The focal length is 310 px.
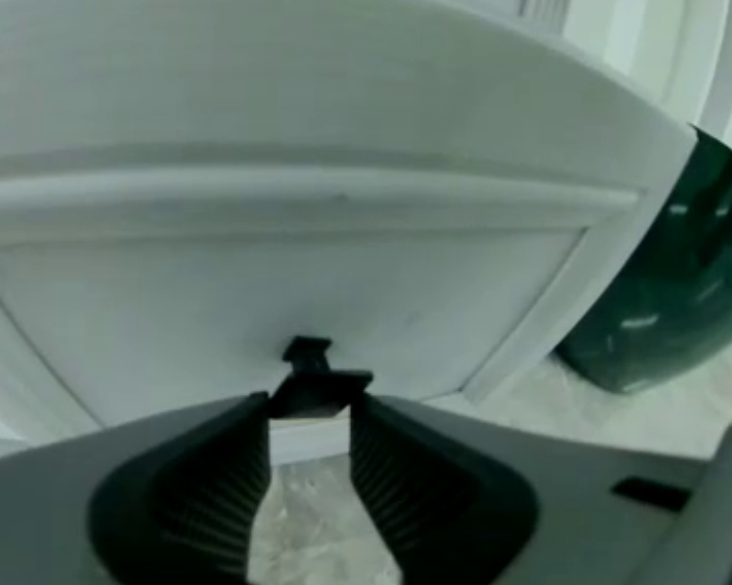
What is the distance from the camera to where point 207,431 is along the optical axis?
2.62 inches

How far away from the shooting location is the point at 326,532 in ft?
1.57

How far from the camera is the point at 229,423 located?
7.4 cm

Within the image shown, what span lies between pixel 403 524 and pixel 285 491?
1.777 feet

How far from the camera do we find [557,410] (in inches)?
30.12

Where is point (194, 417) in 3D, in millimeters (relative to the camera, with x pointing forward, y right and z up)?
(72, -43, -34)

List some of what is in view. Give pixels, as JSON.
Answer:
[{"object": "handle", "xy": [310, 375]}]

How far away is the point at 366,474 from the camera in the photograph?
99 millimetres

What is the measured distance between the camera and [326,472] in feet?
1.82

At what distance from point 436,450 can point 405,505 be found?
0.079ft

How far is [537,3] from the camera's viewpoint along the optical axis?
150 mm

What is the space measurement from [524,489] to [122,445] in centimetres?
7.7

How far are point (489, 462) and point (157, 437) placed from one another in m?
0.07

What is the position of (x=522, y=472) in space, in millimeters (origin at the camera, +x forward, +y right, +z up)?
(55, 31, -35)

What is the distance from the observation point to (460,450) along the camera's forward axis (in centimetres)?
6.6
